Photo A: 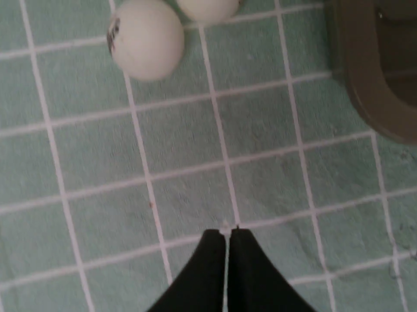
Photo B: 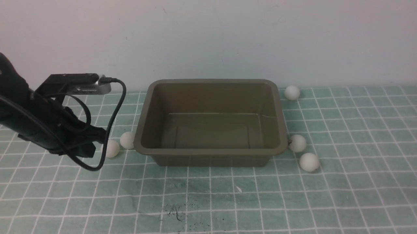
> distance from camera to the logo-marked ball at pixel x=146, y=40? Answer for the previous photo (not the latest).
I'd estimate 19.7 cm.
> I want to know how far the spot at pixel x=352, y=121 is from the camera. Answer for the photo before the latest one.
Roughly 24.2 cm from the viewpoint.
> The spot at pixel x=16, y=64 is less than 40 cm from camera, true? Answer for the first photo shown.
Yes.
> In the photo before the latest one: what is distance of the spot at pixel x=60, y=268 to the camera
Approximately 22.4 cm.
